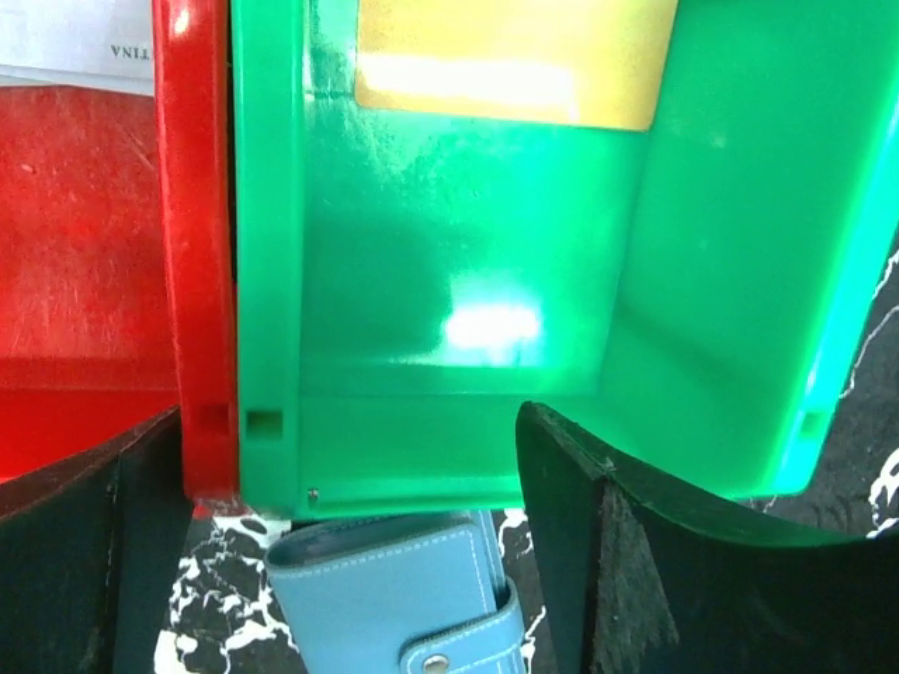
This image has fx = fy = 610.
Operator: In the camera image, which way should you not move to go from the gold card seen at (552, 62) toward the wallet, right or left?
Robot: right
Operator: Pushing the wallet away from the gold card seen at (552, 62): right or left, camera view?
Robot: left
